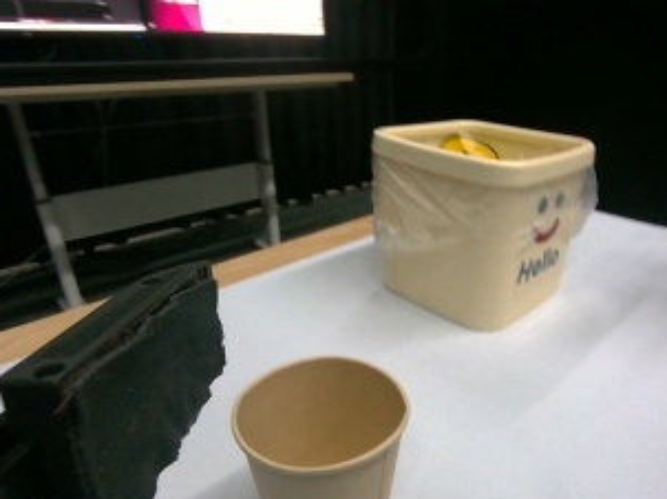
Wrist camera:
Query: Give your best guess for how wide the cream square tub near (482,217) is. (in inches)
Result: 7.7 in.
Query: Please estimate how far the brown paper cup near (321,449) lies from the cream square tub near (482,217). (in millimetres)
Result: 204 mm.
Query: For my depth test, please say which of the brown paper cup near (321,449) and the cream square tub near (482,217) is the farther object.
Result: The cream square tub.
